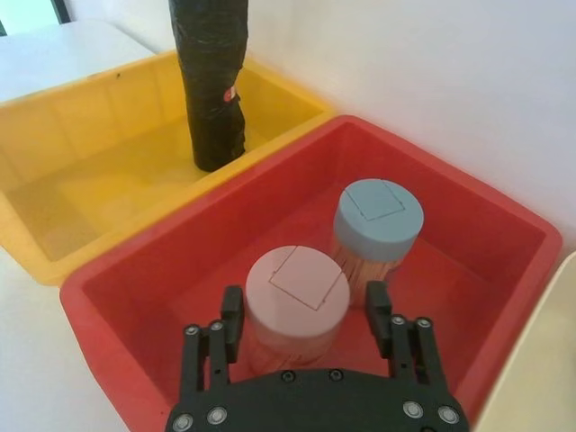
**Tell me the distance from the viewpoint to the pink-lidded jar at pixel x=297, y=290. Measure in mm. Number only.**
151

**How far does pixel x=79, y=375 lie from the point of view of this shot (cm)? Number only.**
18.8

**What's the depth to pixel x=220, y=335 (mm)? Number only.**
140

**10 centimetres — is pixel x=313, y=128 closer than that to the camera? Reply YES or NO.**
NO

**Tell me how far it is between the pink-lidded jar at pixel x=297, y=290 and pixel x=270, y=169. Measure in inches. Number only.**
4.0

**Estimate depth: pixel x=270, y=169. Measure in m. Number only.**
0.231

